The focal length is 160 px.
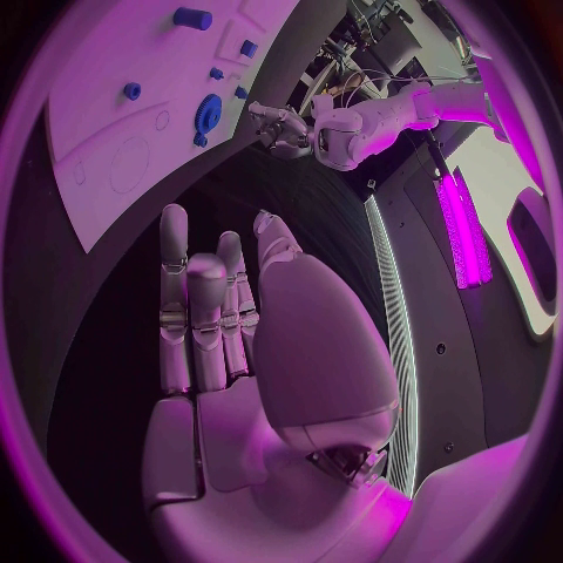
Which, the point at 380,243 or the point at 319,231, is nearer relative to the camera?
the point at 319,231

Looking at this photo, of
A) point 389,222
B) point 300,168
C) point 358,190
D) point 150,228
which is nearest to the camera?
point 150,228

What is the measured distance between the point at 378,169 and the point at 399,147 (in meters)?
0.53

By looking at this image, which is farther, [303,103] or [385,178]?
[385,178]

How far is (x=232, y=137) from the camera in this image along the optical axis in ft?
1.24

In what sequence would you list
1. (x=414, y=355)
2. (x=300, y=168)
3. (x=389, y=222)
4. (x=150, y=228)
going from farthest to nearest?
(x=389, y=222) → (x=300, y=168) → (x=414, y=355) → (x=150, y=228)

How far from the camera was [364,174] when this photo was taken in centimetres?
233.8

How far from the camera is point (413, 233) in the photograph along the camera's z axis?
1487 millimetres

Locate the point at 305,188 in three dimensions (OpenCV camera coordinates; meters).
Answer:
(0.281, -0.733, 1.445)

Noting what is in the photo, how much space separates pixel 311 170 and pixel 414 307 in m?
1.67

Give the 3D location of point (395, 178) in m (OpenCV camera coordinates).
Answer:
(2.060, -1.422, 2.076)

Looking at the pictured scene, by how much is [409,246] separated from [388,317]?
2.477 ft

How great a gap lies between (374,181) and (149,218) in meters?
3.23

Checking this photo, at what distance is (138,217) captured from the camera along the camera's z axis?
20.5 cm

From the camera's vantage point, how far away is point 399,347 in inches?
46.05

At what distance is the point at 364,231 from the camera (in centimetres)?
196.0

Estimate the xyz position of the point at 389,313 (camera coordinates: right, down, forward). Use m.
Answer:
(1.200, 0.277, 1.422)

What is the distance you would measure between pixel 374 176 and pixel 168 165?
318.2 centimetres

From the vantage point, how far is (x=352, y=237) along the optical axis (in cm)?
163.9

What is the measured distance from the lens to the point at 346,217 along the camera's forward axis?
1.76 m

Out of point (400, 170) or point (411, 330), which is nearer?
point (411, 330)

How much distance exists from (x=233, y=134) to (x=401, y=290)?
186.1 centimetres

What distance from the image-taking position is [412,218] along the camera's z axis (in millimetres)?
1563
